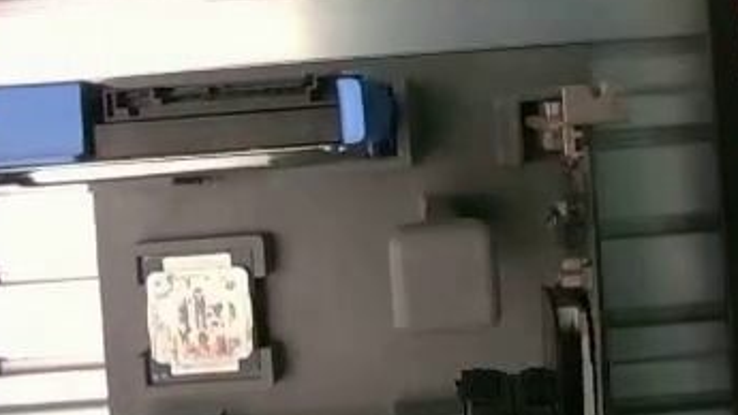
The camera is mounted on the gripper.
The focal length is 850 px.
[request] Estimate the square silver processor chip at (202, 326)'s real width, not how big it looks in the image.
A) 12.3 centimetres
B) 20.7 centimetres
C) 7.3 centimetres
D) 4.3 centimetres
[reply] D
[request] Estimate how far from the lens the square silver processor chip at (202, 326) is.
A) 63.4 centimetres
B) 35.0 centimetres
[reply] B
